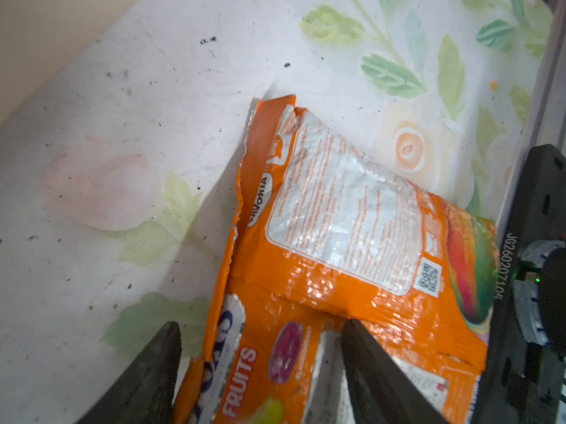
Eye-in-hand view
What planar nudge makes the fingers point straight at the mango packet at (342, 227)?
right 3.0cm, then up 3.3cm
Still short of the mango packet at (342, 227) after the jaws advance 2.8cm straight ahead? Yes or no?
no
